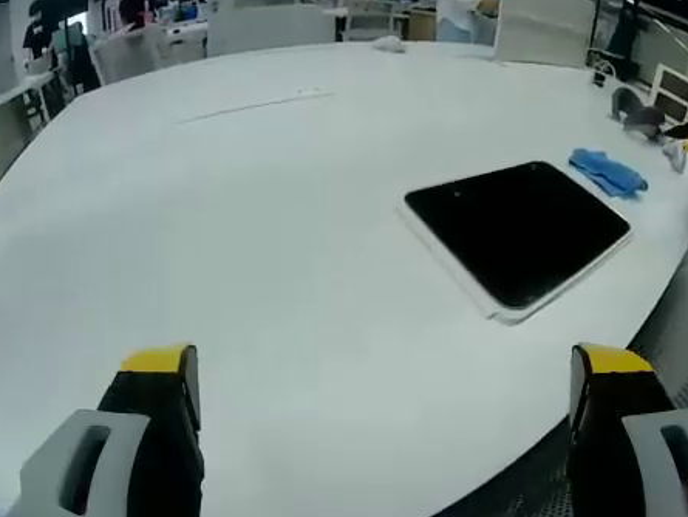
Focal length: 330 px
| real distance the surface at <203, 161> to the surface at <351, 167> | 20 centimeters |
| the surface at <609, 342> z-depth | 19 centimeters |
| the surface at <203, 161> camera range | 40 centimeters |
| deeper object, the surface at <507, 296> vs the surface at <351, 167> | The surface at <351, 167> |
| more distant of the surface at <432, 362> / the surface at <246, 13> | The surface at <246, 13> |
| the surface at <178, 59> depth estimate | 198 centimeters |
